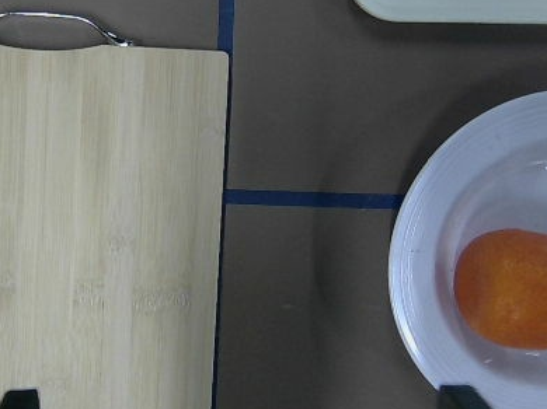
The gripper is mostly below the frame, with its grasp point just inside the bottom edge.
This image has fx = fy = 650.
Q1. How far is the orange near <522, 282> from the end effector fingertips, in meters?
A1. 0.278 meters

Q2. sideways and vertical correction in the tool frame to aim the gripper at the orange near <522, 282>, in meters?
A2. 0.180 meters to the right; 0.028 meters down

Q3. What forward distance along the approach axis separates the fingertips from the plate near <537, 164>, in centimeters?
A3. 26.3 centimeters

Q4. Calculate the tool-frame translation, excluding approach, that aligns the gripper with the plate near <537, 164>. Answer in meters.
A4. 0.213 meters to the right; 0.034 meters up

